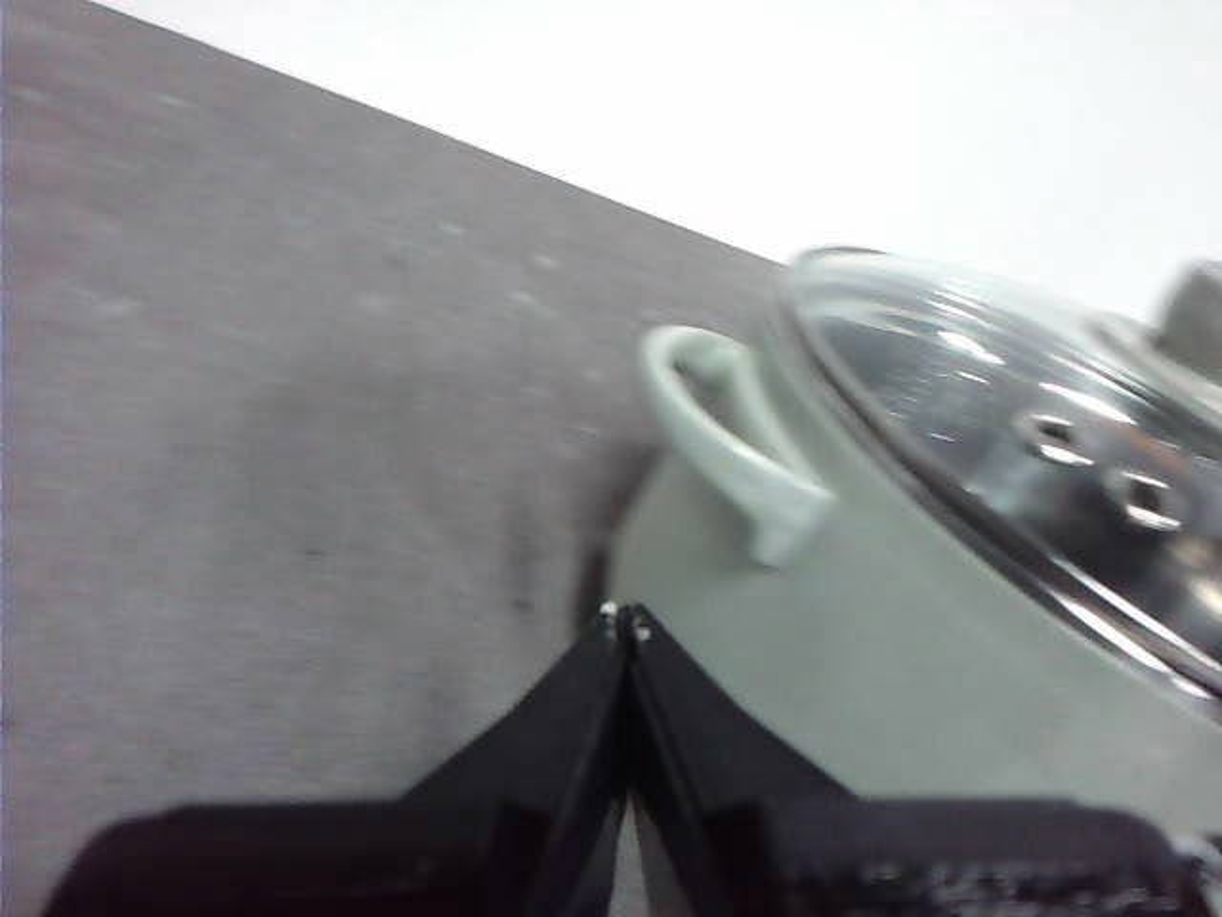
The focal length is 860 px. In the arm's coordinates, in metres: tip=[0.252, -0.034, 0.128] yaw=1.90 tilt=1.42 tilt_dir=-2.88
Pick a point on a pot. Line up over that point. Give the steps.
Pot: at (898, 652)
Where the gripper would land: below the image
Offset right in the image ≈ 0.075 m
Offset up in the image ≈ 0.046 m
Image right, in the arm's axes = (cos(yaw), sin(yaw)) = (cos(1.90), sin(1.90)) = (-0.323, 0.946)
Image up, in the arm's axes = (-sin(yaw), cos(yaw)) = (-0.946, -0.323)
Move = offset right × image right + offset up × image up = 0.075 × (-0.323, 0.946) + 0.046 × (-0.946, -0.323) = (-0.068, 0.056) m
New position = tip + move = (0.252, -0.034) + (-0.068, 0.056) = (0.184, 0.022) m
Distance to move = √((-0.068)² + 0.056²) = 0.088 m
Lined up before moving (within 0.02 m)? 0.088 ≥ 0.02, so no
